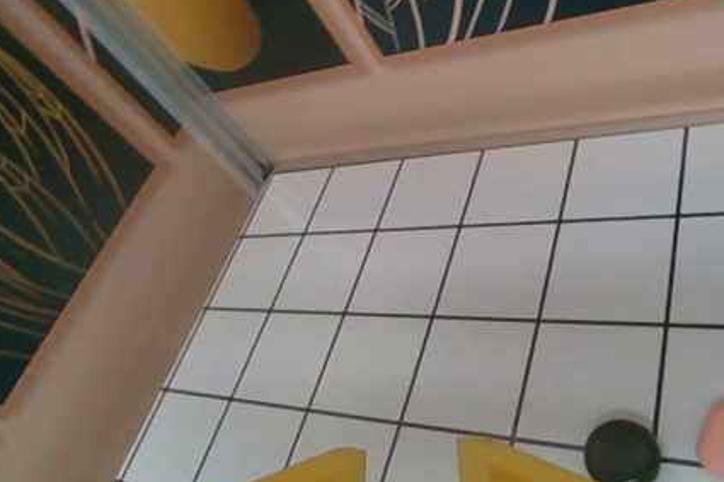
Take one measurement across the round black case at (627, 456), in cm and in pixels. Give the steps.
True size ≈ 4.7 cm
Opposite edges: (586, 440), (657, 468)
Size in the image = √((657 - 586)² + (468 - 440)²) = 76 px
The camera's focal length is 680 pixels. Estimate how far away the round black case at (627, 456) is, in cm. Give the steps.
Depth = focal length × true size / size in the image = 680 × 4.7 / 76 = 42.1 cm
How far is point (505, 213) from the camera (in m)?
0.637
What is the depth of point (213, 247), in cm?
87.0
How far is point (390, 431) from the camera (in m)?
0.553
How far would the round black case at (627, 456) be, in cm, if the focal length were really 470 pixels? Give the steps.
Depth = focal length × true size / size in the image = 470 × 4.7 / 76 = 29.1 cm
